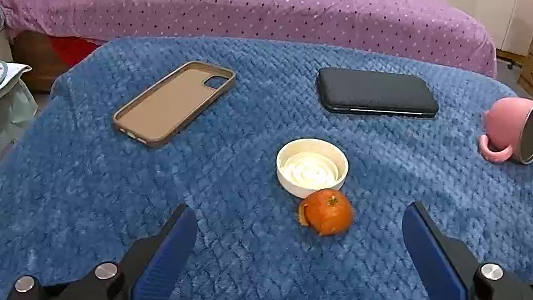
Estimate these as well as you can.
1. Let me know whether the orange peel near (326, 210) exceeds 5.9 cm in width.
No
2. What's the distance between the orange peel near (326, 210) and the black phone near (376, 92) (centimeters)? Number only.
20.3
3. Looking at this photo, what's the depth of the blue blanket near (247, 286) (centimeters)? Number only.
18.2
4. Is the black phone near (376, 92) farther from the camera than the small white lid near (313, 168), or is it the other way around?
black phone
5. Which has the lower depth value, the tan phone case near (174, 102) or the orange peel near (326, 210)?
orange peel
